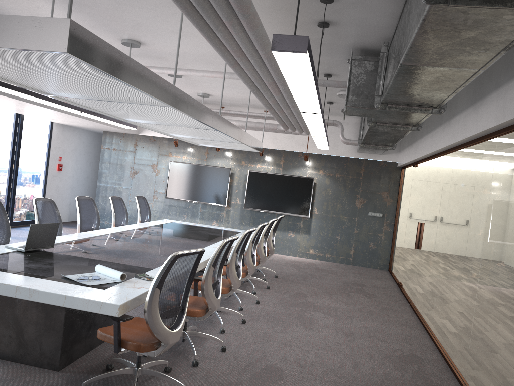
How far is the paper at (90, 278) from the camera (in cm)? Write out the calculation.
Edges: (69, 279), (124, 273)
Physical size ≈ 45.6 cm
Apparent size = sqrt((124 - 69)^2 + (279 - 273)^2) = 55 px
Focal length ≈ 450 px
Depth = focal length * physical size / apparent size = 450 * 45.6 / 55 = 373.1 cm
